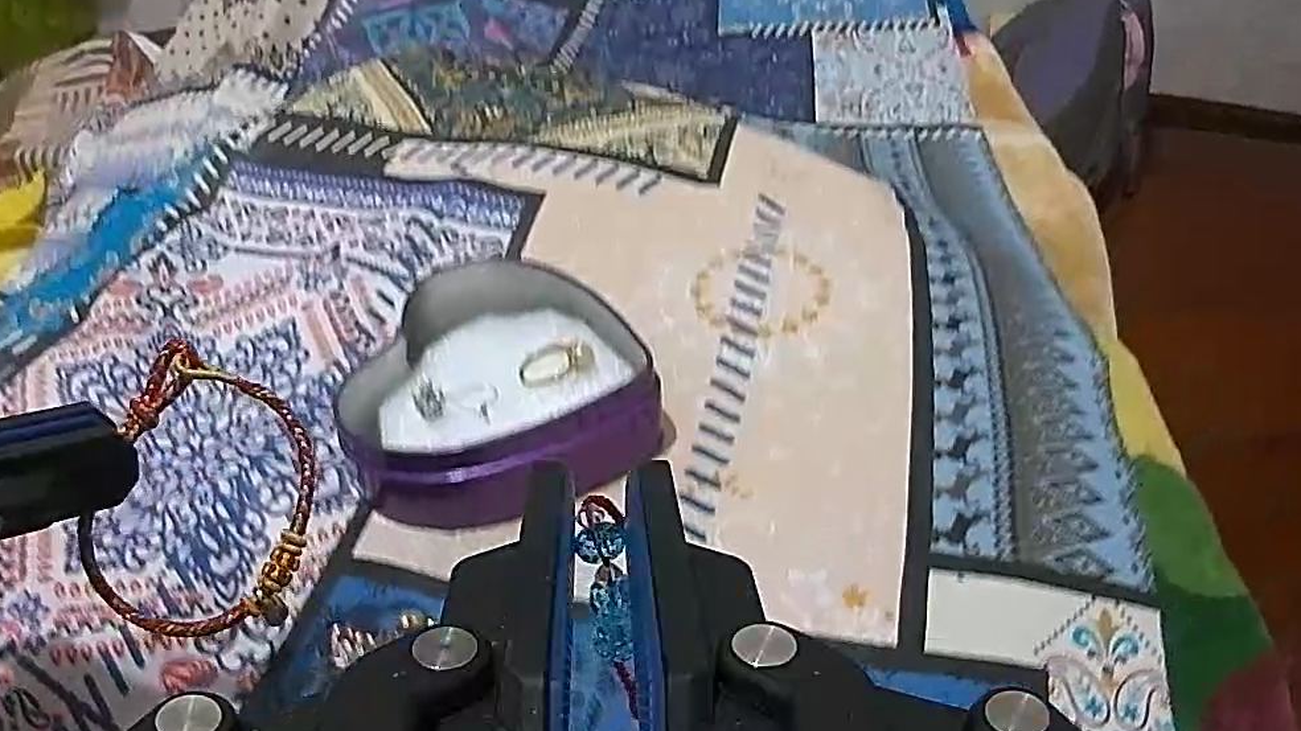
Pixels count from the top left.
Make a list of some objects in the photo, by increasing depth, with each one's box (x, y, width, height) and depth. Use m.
- purple heart-shaped box: [336, 260, 326, 269], 0.240 m
- ring: [518, 340, 77, 49], 0.267 m

